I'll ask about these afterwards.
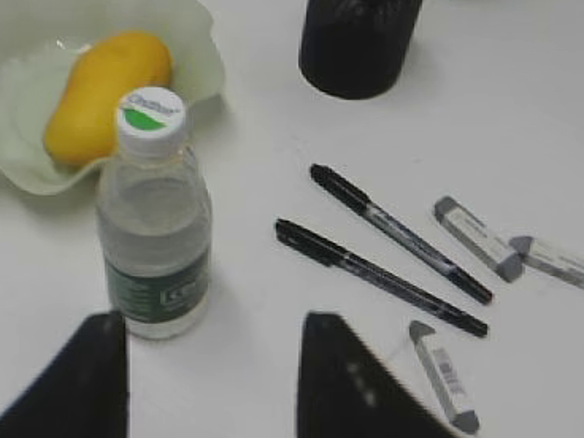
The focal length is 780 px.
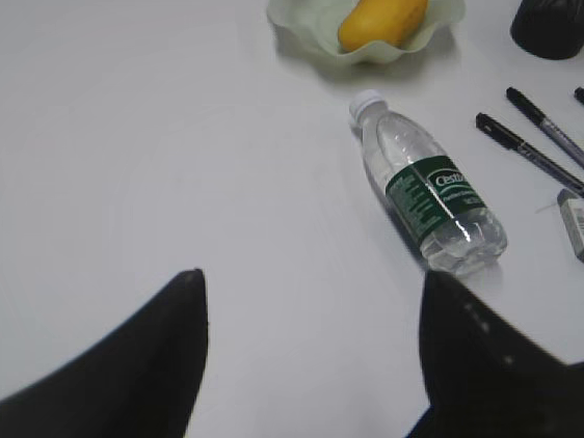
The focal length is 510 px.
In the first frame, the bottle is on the left.
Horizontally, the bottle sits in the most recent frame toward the right.
